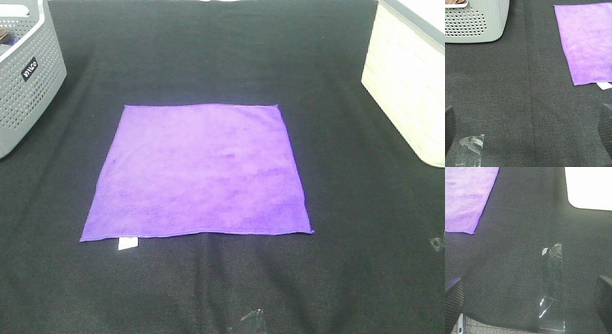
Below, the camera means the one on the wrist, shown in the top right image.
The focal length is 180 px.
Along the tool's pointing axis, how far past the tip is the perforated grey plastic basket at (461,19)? Approximately 37.0 cm.
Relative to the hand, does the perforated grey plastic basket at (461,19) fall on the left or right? Left.
